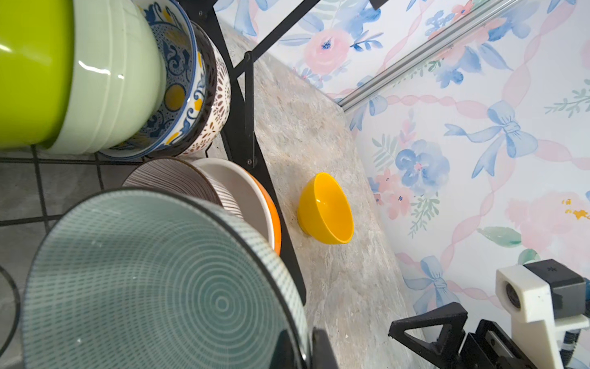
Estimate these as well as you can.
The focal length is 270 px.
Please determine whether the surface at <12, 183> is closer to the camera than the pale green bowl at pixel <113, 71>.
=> nope
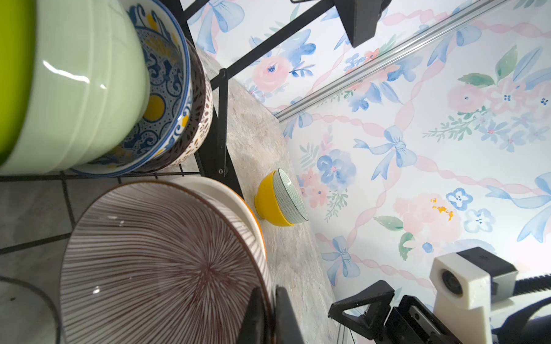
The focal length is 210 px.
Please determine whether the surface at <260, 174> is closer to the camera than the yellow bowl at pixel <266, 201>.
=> nope
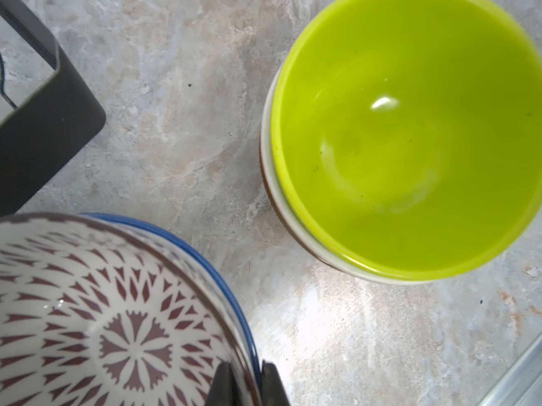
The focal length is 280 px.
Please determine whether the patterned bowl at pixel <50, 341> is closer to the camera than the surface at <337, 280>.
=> yep
